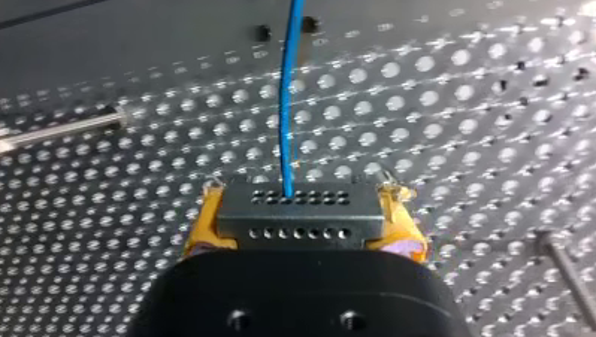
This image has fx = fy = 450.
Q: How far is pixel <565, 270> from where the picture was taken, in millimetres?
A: Pixel <565, 270> sits about 292 millimetres away.
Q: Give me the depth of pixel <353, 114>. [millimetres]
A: 307 millimetres from the camera.
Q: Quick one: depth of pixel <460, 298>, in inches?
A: Around 12.5 inches.
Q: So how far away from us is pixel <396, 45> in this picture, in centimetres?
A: Depth: 28.8 centimetres.
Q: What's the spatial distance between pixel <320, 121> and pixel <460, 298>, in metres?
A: It comes to 0.161 metres.
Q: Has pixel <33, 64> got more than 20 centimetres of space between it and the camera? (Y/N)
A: Y
